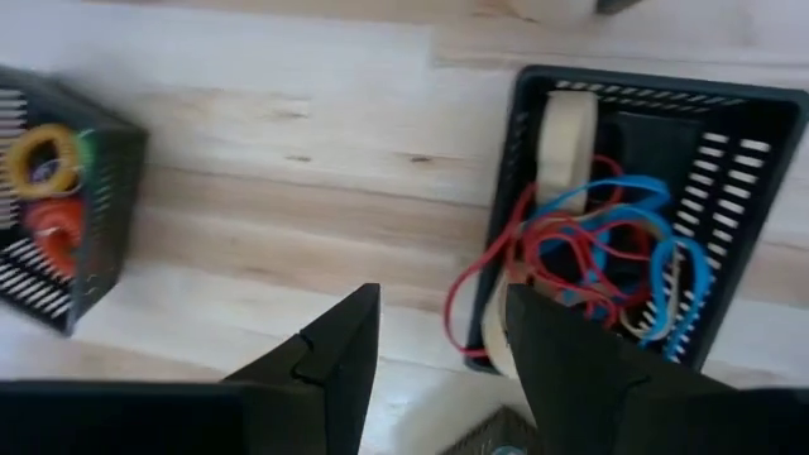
Compute the distance along the gripper's forward axis from the finger tips to the yellow coil.
1: 25.4 cm
2: 36.1 cm
3: 17.9 cm

3

For the tool to point directly at the yellow coil, does it move up or down in the camera picture?
1: up
2: down

1

What lateral offset separates the yellow coil from the gripper's fingertips?
1: 24.4 cm right
2: 24.4 cm left

2

